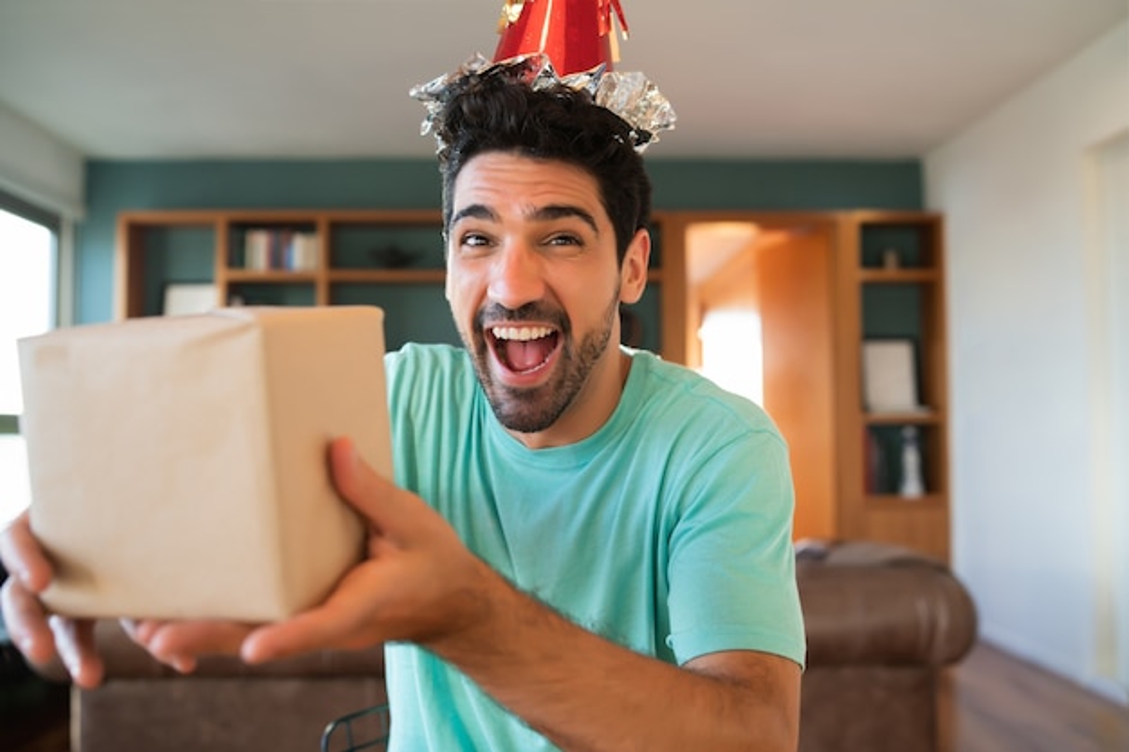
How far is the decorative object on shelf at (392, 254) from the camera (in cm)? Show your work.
Endpoints: (369, 255), (422, 255)
True span: about 31.8 cm
Span in the image = 422 - 369 = 53 px
Focal length: about 870 px
Distance from the camera = focal length * true span / span in the image = 870 * 31.8 / 53 = 522.0 cm
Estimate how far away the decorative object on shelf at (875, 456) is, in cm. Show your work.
Endpoints: (870, 428), (871, 493)
True span: about 39.4 cm
Span in the image = sqrt((871 - 870)^2 + (493 - 428)^2) = 65 px
Distance from the camera = focal length * true span / span in the image = 870 * 39.4 / 65 = 527.4 cm
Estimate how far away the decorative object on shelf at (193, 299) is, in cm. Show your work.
Endpoints: (164, 298), (217, 298)
True span: about 33.1 cm
Span in the image = 217 - 164 = 53 px
Distance from the camera = focal length * true span / span in the image = 870 * 33.1 / 53 = 543.3 cm
